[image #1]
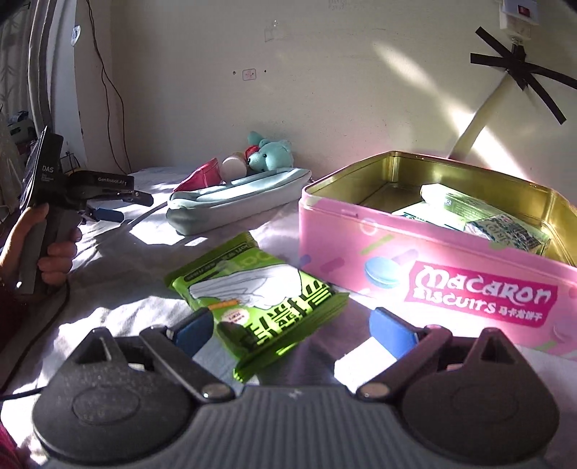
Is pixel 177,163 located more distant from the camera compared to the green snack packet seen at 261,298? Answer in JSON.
{"answer": true}
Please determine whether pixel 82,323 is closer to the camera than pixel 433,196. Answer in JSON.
{"answer": true}
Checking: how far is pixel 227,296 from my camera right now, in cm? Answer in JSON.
{"answer_cm": 17.4}
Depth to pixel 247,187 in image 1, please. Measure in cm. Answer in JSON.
{"answer_cm": 40.6}
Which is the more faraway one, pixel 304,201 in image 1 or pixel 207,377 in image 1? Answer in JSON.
{"answer": "pixel 304,201 in image 1"}
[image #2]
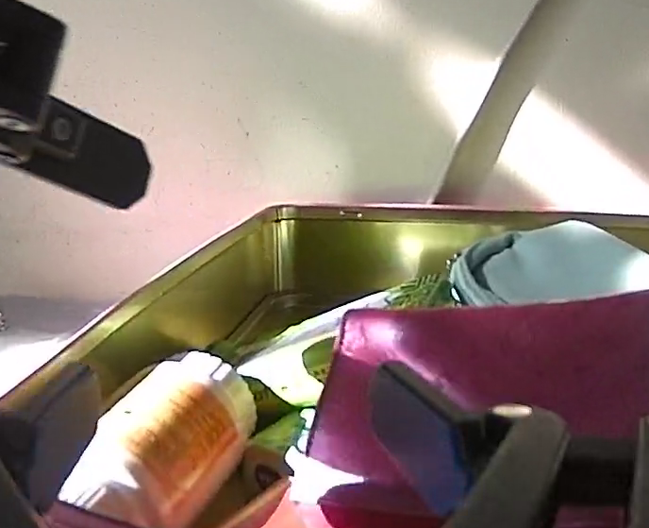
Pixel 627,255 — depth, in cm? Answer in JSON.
{"answer_cm": 31.2}
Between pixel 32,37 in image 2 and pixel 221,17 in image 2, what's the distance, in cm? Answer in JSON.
{"answer_cm": 32.0}
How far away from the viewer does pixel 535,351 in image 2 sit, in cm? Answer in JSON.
{"answer_cm": 17.7}
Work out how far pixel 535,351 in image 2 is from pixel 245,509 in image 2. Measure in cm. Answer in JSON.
{"answer_cm": 10.4}
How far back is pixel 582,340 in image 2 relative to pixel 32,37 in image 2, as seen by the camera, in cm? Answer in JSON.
{"answer_cm": 7.3}
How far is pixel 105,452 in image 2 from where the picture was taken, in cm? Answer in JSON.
{"answer_cm": 18.9}
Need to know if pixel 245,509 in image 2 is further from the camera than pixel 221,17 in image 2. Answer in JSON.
{"answer": false}
